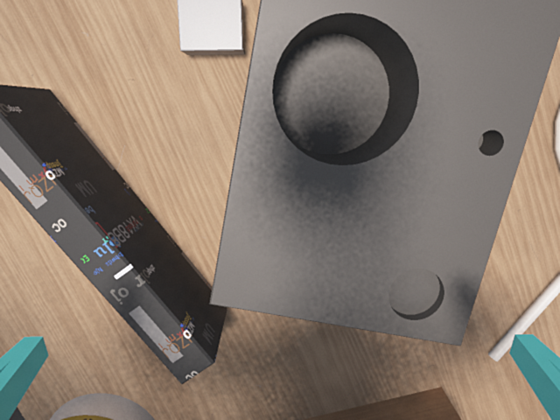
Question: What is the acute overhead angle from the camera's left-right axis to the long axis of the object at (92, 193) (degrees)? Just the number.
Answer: 54

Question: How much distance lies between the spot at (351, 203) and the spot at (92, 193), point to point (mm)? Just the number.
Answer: 89

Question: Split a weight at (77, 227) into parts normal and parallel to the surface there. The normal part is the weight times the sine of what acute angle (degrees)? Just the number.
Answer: 90

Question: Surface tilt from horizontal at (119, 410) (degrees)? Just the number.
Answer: 90

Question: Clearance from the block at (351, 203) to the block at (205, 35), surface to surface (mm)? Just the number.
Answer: 6

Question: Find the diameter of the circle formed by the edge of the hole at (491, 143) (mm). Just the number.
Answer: 8

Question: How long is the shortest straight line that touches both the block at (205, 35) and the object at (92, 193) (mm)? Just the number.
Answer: 53

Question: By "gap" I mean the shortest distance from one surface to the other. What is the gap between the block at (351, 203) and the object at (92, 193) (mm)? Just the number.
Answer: 14

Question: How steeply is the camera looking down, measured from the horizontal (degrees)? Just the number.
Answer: 77

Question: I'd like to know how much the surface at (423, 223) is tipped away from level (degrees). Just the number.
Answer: 0

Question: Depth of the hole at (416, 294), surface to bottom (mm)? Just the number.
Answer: 4

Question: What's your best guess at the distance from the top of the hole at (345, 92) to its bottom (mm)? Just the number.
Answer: 33

